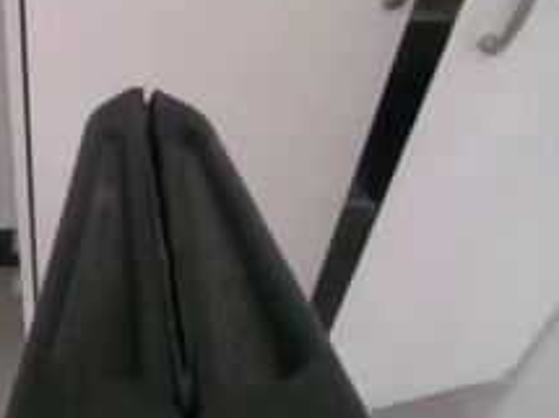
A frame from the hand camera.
[request] depth of point (404, 159)
Answer in metres.
[reply] 0.626 meters
[request] Would you say point (466, 24) or point (445, 344) is farther from the camera?
[reply] Point (445, 344)
[request] Next: point (443, 14) or point (510, 206), which is closer to the camera?
[reply] Point (443, 14)
[request] Give me the depth of point (388, 125). Answer in metres.
[reply] 0.629 meters
[request] In this picture, how far from the camera is point (513, 40) in metres?
[reply] 0.559 meters
[request] Measure how far point (388, 125) and point (510, 206) are from each other. Answer in metres.
[reply] 0.132 meters
